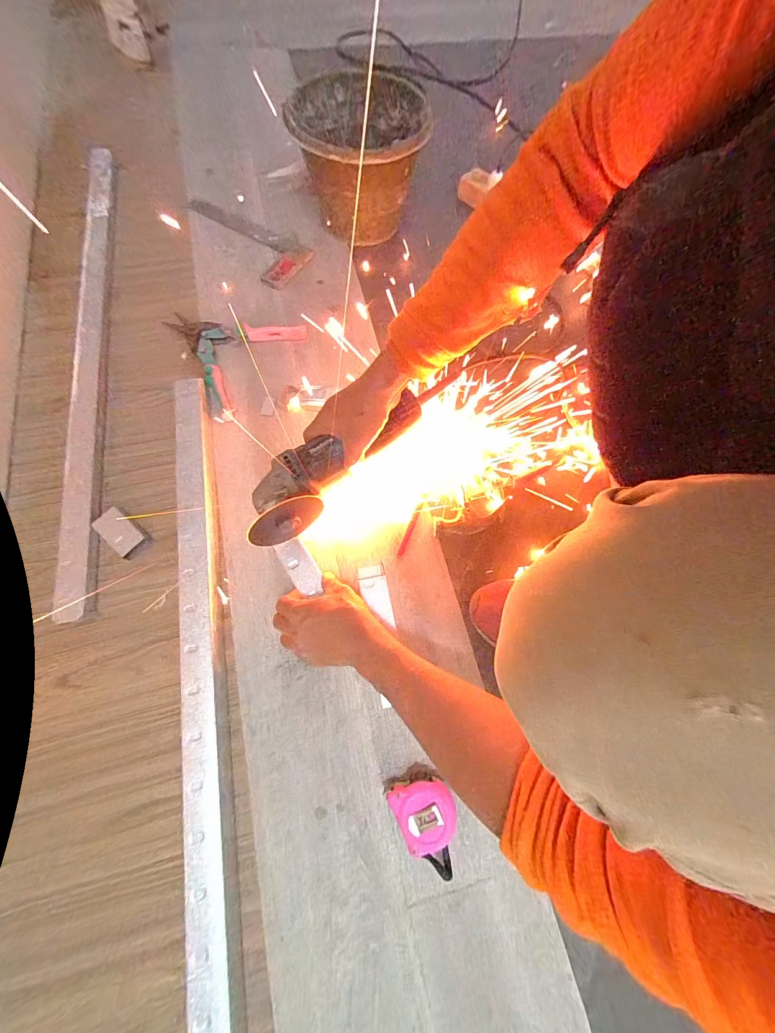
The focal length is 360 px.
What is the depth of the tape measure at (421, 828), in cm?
40.0
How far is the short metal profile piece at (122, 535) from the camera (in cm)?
49.5
